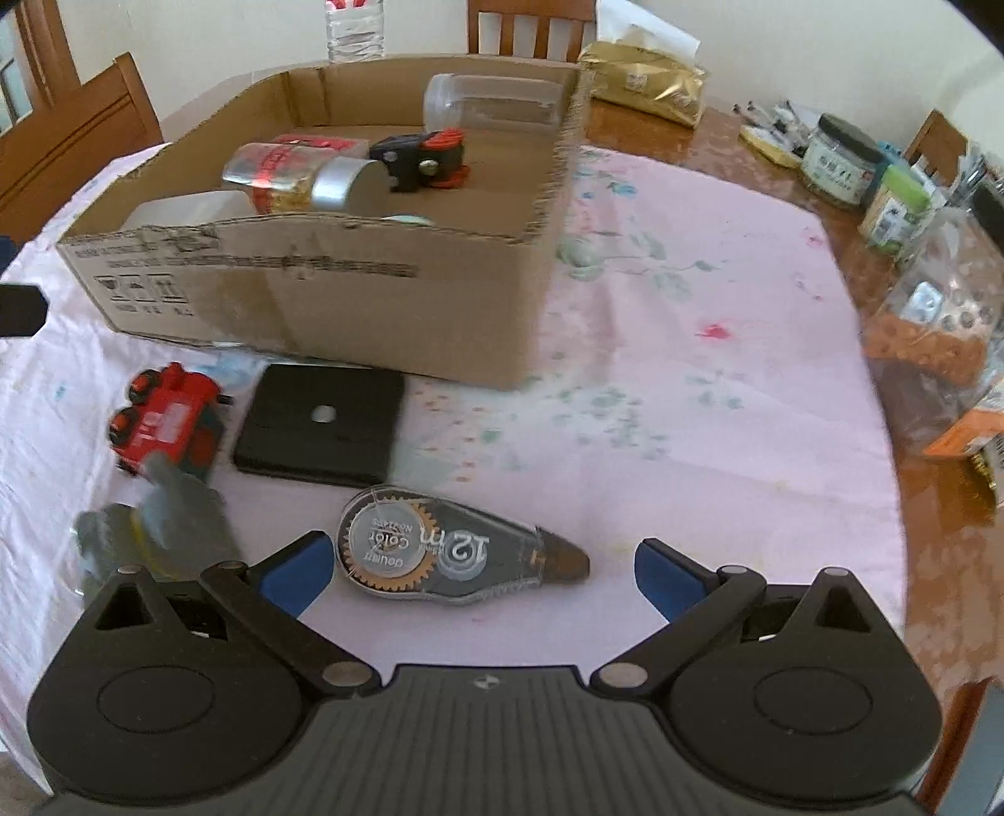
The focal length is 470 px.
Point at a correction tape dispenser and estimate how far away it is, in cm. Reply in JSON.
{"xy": [440, 553], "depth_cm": 15.0}
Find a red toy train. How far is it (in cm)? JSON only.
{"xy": [167, 420], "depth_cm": 15.4}
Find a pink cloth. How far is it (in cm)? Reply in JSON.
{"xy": [691, 388], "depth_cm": 19.6}
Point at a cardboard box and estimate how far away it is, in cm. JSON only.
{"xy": [327, 300], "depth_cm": 16.0}
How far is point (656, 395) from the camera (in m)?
0.19
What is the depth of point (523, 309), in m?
0.15
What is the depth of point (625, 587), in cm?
15.3
